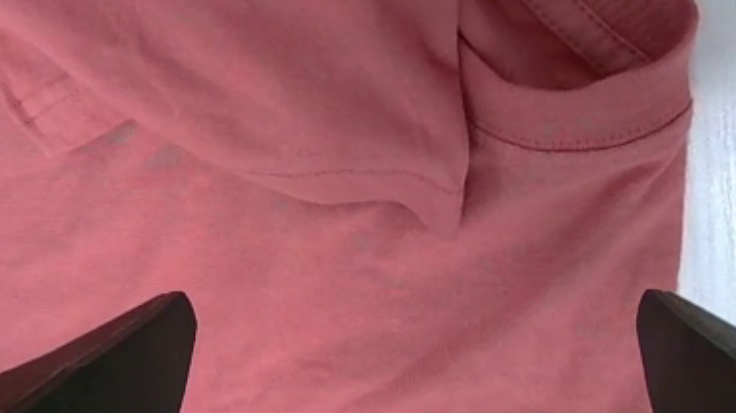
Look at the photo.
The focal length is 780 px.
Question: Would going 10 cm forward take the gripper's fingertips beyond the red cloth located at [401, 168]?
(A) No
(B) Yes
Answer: B

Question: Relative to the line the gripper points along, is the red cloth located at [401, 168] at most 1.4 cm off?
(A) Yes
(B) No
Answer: B

